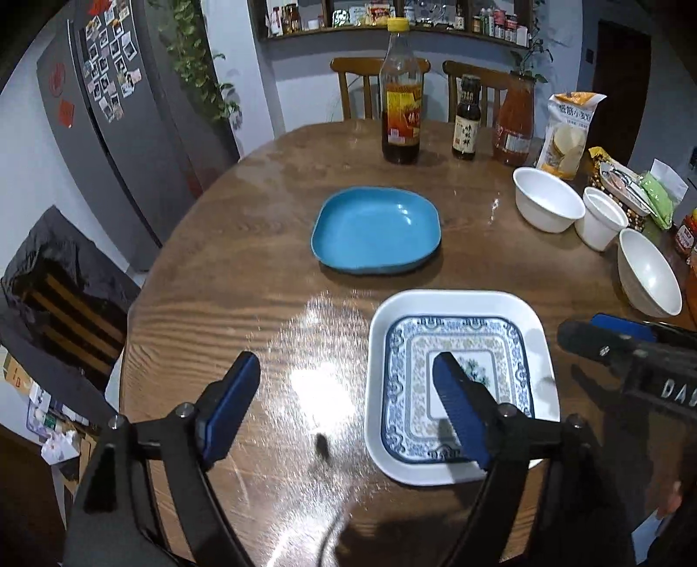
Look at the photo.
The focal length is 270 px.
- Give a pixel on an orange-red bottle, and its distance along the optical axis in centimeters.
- [515, 124], 33 centimetres
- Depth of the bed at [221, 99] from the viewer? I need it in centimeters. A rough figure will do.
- no bed in view
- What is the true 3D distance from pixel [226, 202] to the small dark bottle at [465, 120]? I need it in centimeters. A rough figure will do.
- 41 centimetres
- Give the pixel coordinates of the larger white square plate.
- [462, 301]
